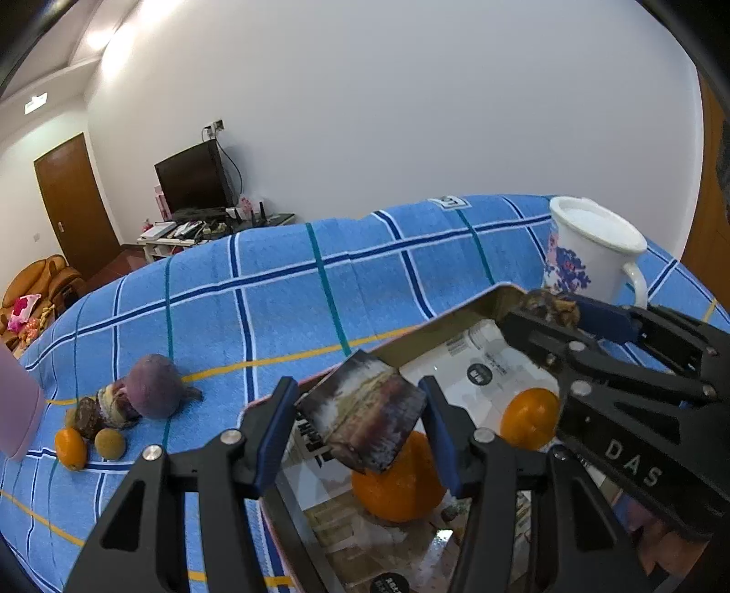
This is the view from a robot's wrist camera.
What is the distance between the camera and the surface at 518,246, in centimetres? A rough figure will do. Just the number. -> 25
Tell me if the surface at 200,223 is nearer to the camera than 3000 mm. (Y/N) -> Y.
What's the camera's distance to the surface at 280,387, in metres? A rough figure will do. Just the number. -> 0.10
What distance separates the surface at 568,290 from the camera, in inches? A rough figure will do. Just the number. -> 7
